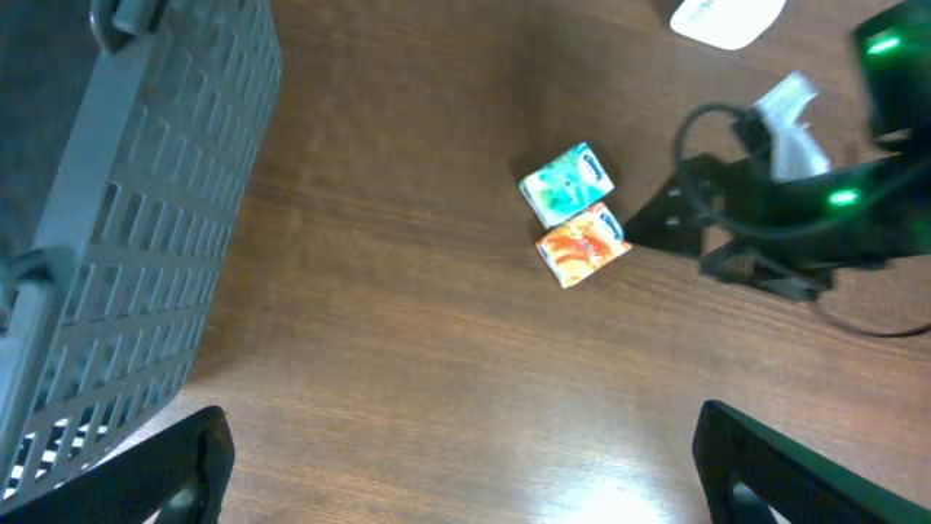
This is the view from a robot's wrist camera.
Along its longest axis, how long is the tissue pack located at (x=570, y=184)?
(A) 76 mm (B) 48 mm (C) 30 mm
(A)
Determine whether the tissue pack located at (x=570, y=184) is narrower than 30 mm.
(A) Yes (B) No
(B)
Range to the grey slatted basket?
(A) 1149 mm (B) 524 mm (C) 2520 mm (D) 239 mm
(D)
Need depth of the tissue pack located at (x=570, y=184) from the camera.
(A) 283 mm (B) 452 mm (C) 722 mm
(B)
